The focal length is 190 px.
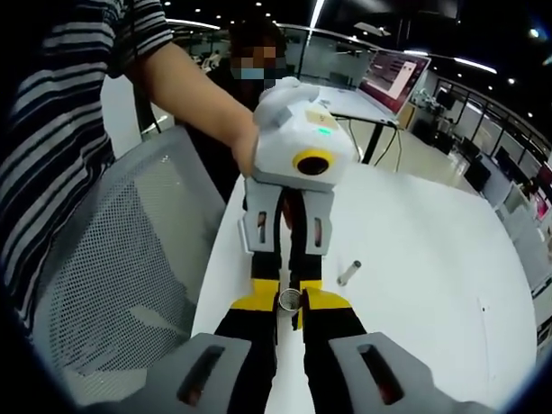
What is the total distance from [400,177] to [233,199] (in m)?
0.502

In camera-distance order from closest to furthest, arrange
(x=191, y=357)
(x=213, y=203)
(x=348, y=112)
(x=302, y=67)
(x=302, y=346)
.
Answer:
1. (x=191, y=357)
2. (x=302, y=346)
3. (x=213, y=203)
4. (x=348, y=112)
5. (x=302, y=67)

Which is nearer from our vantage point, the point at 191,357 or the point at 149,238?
the point at 191,357

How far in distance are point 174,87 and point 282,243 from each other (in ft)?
0.924

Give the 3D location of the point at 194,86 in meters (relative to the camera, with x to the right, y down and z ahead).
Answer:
(-0.103, -0.150, 0.189)

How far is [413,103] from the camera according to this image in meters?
3.423

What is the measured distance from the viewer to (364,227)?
34.5 cm

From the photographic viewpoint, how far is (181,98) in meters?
0.192

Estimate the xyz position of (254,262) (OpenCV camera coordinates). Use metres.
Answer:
(-0.017, 0.044, 0.146)

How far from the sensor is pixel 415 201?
43.1cm

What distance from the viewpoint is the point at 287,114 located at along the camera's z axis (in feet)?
0.392

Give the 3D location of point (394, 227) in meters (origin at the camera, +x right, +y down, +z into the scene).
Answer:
(0.254, 0.044, 0.351)

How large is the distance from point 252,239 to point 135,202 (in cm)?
15.6

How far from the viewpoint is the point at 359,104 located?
0.509 meters

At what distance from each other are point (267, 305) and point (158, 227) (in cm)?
19.3

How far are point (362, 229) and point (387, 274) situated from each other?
0.105 m

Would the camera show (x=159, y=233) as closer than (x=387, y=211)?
Yes

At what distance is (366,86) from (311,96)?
26.97 inches

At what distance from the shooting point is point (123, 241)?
162 millimetres

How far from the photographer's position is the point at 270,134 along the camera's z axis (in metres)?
0.127

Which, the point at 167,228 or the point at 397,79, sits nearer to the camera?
the point at 167,228

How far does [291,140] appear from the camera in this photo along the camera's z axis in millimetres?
114

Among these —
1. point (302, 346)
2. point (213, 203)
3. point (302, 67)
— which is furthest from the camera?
point (302, 67)
